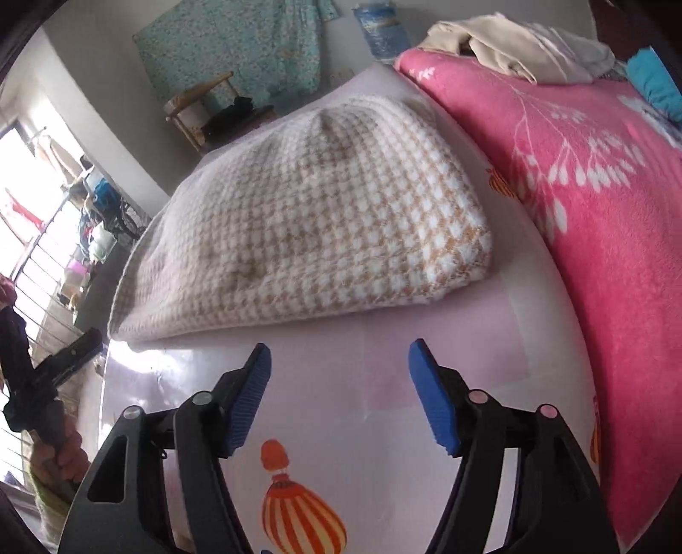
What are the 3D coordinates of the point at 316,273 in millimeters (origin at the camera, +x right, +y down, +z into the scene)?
(-15, -6, 177)

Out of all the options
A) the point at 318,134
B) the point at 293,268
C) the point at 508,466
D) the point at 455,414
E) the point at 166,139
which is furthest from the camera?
the point at 166,139

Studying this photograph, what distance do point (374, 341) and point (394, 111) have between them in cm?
21.1

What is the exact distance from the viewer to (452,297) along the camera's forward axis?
0.502 feet

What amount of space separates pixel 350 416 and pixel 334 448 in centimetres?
2.4

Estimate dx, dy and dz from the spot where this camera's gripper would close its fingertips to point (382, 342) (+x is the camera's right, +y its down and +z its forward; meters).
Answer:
(0.027, 0.002, 0.033)

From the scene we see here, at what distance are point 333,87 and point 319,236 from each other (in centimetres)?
175.6

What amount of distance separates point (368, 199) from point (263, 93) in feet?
5.78

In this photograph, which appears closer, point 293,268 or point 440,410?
point 440,410

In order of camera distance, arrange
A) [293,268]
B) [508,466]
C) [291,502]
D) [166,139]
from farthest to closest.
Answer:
[166,139] → [293,268] → [291,502] → [508,466]

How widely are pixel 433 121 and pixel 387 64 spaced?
0.40m

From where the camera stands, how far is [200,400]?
0.07 m

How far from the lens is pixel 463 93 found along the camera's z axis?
23.5 centimetres

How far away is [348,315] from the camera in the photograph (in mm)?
181

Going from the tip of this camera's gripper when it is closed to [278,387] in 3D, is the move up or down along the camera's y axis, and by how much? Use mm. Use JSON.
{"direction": "down", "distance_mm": 39}

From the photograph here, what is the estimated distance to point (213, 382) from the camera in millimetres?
201

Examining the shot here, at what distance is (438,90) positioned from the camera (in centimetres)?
28.2

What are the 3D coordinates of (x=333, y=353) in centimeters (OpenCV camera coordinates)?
(-0.3, 4.8, 17.2)

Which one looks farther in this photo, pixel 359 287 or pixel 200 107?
pixel 200 107

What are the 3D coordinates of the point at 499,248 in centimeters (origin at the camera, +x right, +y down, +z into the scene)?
(10.6, -2.3, 14.8)

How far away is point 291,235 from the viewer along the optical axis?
20.2cm

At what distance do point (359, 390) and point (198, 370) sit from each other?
160 mm

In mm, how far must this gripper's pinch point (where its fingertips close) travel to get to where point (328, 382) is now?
44

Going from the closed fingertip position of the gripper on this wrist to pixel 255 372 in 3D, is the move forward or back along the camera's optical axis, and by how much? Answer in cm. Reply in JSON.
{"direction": "back", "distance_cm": 3.4}

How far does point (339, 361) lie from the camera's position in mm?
167

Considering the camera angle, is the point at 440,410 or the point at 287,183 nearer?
the point at 440,410

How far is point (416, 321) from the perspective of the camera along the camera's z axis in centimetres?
15.8
